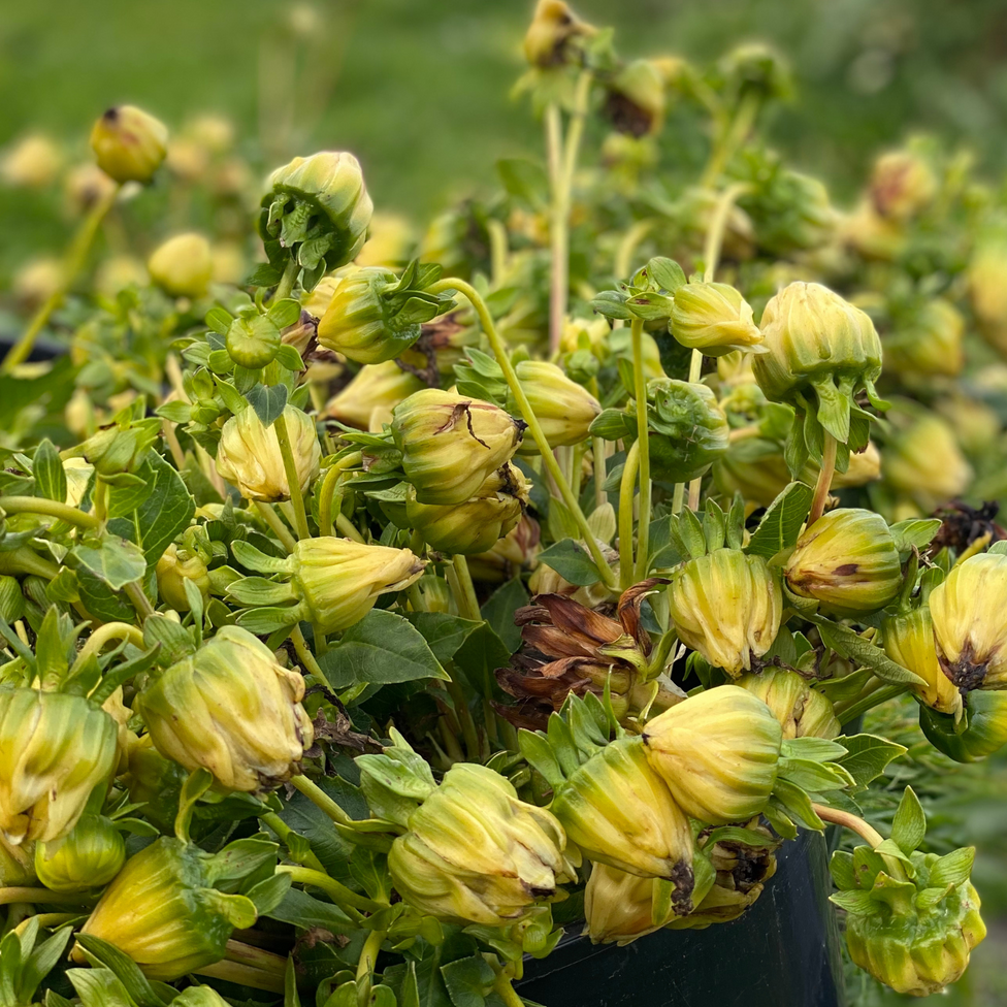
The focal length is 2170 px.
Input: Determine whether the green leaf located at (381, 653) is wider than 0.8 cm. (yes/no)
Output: yes
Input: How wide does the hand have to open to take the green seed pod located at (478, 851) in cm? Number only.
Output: 3.5
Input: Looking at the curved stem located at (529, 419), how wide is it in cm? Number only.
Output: 0.3
